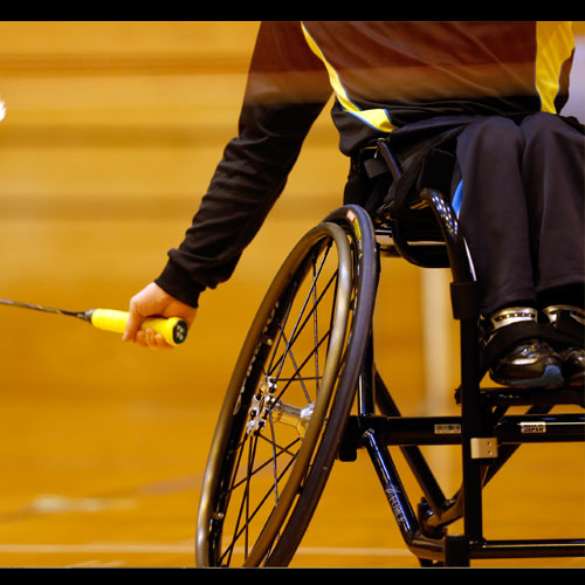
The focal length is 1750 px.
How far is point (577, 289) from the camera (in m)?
2.404
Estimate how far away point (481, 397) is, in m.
2.487
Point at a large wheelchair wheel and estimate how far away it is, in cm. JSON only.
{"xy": [290, 399], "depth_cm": 278.2}
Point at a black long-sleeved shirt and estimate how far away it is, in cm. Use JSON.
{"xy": [359, 112], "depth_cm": 271.0}
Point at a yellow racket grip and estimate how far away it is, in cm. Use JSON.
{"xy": [153, 323], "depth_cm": 310.4}
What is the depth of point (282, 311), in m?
2.914
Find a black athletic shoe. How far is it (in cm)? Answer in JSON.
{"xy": [569, 339], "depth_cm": 240.3}
